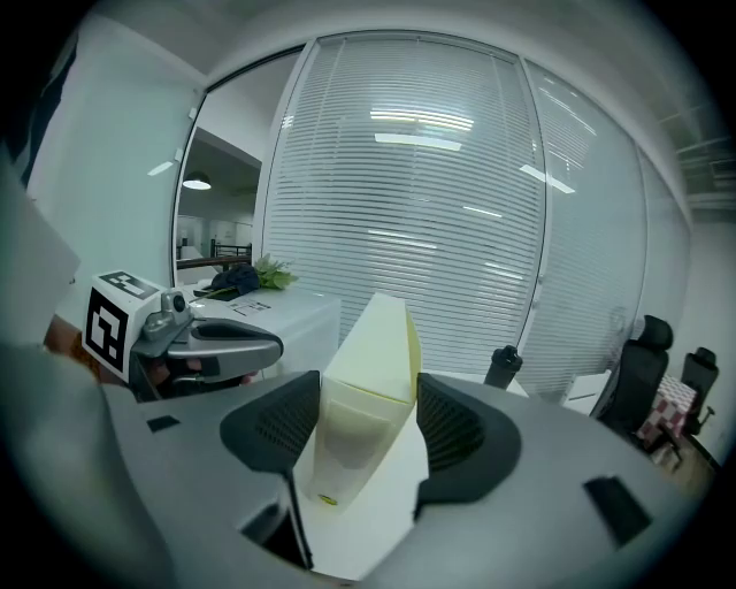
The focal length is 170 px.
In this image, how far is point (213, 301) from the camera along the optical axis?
1.010 ft

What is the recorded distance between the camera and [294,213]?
0.609 meters

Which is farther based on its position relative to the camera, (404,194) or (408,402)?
(404,194)

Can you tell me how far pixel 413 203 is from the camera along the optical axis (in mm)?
548

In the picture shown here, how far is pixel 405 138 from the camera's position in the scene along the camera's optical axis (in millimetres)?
507

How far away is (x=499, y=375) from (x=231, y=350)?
22.57 inches

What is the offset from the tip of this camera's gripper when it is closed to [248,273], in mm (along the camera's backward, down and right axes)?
(-278, -96, -297)

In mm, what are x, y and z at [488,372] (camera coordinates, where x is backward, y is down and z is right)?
(-428, 242, 350)

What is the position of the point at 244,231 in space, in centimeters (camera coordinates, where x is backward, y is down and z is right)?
(-230.2, -91.8, -196.7)

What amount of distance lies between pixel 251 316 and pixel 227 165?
342.7 centimetres

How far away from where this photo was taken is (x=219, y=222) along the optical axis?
2.194 m

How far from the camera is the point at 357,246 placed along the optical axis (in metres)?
0.601

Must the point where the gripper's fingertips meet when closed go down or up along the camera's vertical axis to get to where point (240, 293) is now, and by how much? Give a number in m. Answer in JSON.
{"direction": "up", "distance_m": 0.044}

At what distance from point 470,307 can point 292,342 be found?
581 mm

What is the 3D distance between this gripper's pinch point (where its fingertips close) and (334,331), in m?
0.381

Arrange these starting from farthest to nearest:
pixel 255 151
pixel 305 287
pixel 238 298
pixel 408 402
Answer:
pixel 255 151 > pixel 305 287 > pixel 238 298 > pixel 408 402

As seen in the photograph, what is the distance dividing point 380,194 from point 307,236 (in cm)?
30.5

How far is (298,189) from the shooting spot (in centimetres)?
59.0

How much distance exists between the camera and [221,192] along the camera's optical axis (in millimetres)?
2082

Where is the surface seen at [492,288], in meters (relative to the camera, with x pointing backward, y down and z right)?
(-0.552, -0.008, 0.444)

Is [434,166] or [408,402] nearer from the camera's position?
[408,402]

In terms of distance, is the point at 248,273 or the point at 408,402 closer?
the point at 408,402

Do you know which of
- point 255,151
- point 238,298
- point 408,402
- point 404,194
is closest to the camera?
point 408,402

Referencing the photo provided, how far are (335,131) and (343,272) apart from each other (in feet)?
1.840

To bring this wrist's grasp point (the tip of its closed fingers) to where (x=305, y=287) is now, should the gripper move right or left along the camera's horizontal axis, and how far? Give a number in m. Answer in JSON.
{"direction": "left", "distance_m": 0.245}

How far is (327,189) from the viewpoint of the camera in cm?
57.8

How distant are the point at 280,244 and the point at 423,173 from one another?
23.70 inches
